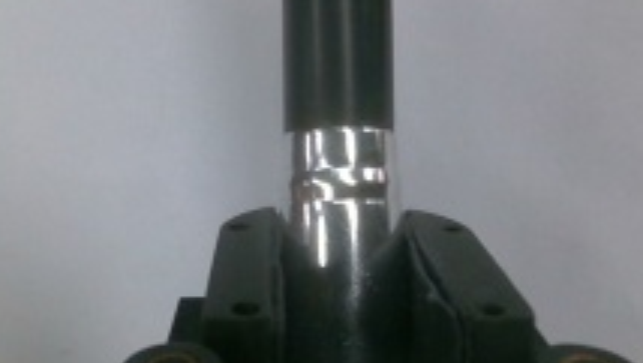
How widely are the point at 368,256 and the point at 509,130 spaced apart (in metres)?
0.090

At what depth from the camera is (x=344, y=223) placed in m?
0.082

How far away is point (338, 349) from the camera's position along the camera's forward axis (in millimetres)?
85

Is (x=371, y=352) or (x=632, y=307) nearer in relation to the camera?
(x=371, y=352)

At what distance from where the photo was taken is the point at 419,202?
6.15 inches

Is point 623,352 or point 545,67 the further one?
point 545,67

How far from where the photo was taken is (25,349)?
0.145 meters

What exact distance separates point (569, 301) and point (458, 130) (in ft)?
0.155

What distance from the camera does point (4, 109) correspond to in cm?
16.6

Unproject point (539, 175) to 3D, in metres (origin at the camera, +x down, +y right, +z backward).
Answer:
(-0.001, 0.051, -0.158)

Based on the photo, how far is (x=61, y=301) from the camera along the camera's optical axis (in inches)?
5.85

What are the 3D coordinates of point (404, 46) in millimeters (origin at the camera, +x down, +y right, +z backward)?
(-34, 21, -171)

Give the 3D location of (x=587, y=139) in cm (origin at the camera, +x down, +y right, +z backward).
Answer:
(-1.0, 6.3, -16.1)

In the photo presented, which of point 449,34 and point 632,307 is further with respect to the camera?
point 449,34

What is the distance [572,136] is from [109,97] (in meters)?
0.115

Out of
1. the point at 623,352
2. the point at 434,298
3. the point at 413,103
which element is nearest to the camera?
the point at 434,298

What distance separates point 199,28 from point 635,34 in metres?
0.111

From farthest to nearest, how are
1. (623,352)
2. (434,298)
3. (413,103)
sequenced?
(413,103), (623,352), (434,298)

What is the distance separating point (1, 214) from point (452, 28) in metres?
0.123

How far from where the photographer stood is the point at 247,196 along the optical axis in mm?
157

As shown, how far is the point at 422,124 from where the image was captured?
16.3 cm

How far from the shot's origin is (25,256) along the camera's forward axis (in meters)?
0.153
